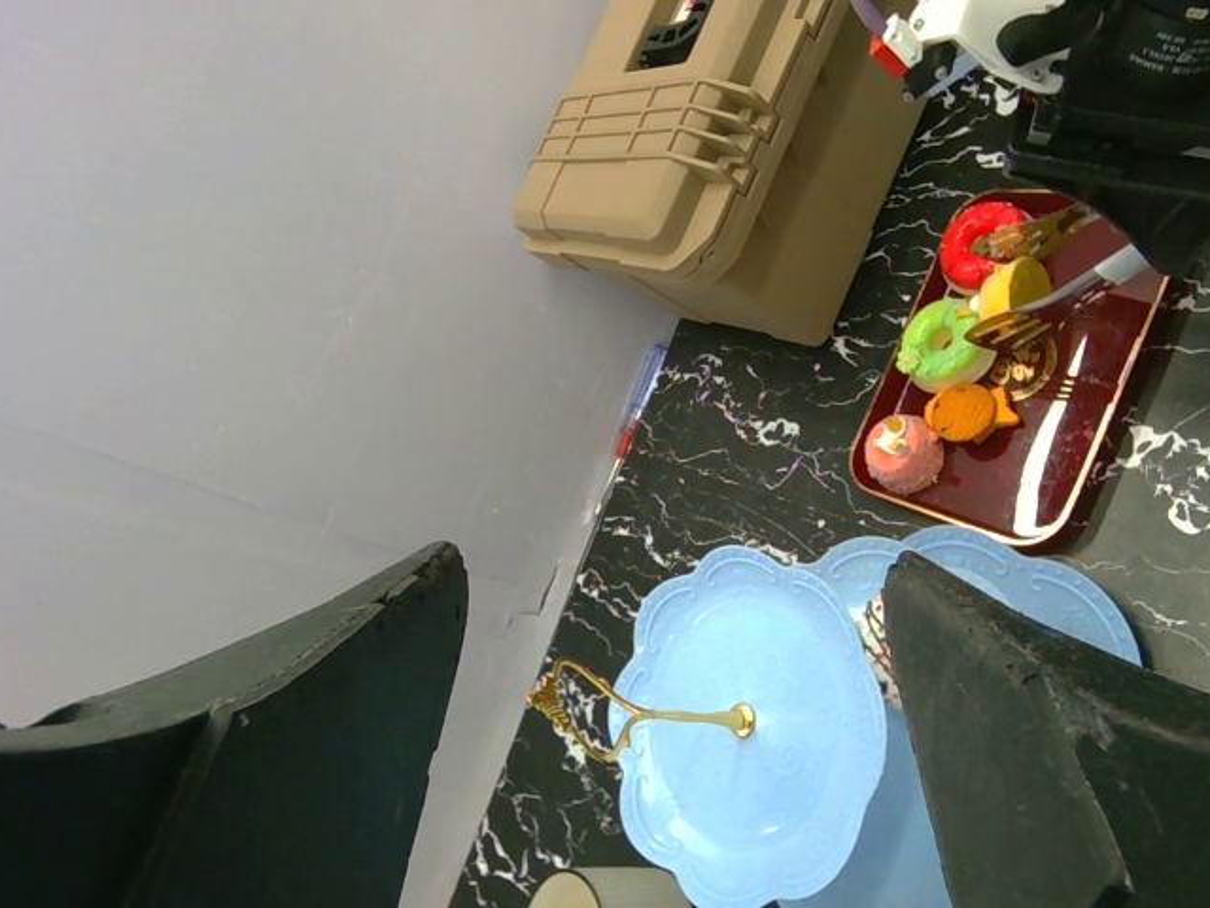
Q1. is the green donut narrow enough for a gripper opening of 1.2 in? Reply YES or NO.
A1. NO.

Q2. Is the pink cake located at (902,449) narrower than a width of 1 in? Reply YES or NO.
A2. NO.

